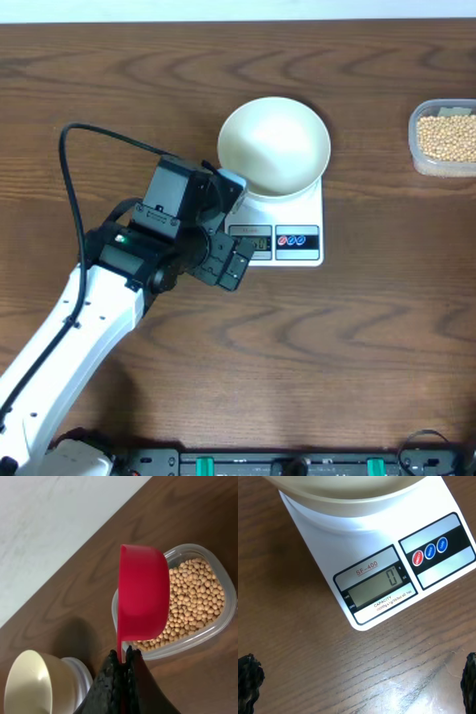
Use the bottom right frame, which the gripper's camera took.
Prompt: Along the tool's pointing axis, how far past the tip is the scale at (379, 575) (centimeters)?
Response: 12.7 centimeters from the fingertips.

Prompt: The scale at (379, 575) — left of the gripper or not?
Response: no

